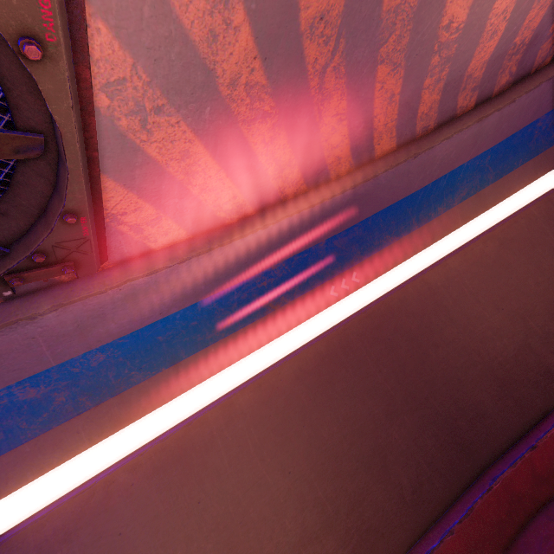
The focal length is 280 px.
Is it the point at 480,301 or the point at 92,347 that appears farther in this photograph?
the point at 480,301

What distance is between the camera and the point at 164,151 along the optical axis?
5.04 metres

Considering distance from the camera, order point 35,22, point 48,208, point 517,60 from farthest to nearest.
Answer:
1. point 517,60
2. point 48,208
3. point 35,22

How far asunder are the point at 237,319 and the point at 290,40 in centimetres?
696

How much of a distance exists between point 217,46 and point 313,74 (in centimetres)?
215

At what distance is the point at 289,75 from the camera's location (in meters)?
5.15

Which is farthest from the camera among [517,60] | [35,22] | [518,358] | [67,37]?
[518,358]

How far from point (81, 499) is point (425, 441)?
9.96 meters

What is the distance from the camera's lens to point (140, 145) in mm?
4699

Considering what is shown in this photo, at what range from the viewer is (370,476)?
856cm

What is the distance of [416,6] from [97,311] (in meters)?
9.12

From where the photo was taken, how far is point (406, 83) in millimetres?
7145

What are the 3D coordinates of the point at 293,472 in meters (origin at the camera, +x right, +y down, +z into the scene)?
(0.47, 5.78, 8.20)

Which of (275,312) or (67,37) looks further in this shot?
(275,312)

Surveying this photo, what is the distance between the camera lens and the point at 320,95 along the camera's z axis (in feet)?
19.5

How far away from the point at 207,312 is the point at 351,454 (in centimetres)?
635

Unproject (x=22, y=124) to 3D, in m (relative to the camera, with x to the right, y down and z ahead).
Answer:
(-2.87, -1.73, 3.13)

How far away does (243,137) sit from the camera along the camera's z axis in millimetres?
5742

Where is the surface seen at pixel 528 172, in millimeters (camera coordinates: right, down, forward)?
(10688, -4433, 11773)

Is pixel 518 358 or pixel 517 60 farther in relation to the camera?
pixel 518 358

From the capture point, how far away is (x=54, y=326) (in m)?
5.86

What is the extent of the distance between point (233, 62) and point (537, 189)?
1471 centimetres

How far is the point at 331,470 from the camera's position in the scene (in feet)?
27.7
